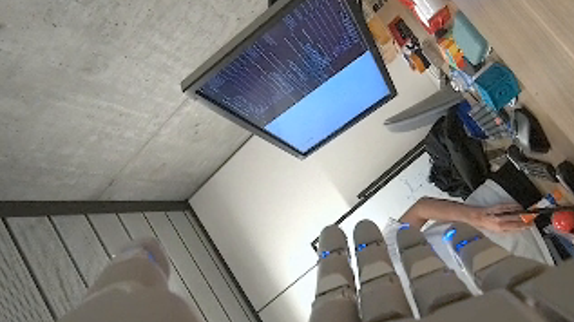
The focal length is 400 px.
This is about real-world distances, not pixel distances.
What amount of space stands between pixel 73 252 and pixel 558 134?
6.150 ft

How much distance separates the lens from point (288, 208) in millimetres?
2571

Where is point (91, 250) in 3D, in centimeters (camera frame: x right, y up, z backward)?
(-92.5, -40.0, -190.1)

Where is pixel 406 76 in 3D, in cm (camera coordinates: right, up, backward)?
(69.1, 42.9, -236.7)

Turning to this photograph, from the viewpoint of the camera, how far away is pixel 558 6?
363 millimetres

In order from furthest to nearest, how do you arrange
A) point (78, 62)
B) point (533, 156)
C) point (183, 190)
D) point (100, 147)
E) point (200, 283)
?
point (183, 190) → point (200, 283) → point (100, 147) → point (78, 62) → point (533, 156)

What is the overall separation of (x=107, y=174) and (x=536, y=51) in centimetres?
198.8

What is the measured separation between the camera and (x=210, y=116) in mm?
2242

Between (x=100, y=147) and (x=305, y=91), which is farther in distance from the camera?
(x=100, y=147)

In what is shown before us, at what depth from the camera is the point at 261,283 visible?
257.8 cm

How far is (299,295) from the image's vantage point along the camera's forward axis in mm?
2460

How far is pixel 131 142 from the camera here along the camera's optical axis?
6.466ft

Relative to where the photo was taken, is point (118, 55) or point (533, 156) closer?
point (533, 156)

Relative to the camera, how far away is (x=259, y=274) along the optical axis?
2591mm

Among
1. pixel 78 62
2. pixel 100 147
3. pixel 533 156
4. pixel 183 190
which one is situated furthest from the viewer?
pixel 183 190

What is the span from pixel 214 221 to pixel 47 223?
3.646 feet

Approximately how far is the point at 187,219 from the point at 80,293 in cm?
103.3

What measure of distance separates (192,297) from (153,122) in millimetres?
907

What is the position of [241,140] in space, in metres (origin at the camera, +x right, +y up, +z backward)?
(-0.294, 0.108, -2.695)

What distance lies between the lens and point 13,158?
1588 mm

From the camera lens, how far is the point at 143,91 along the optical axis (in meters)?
1.775

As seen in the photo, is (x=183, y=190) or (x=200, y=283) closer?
(x=200, y=283)

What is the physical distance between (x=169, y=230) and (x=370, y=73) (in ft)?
5.701
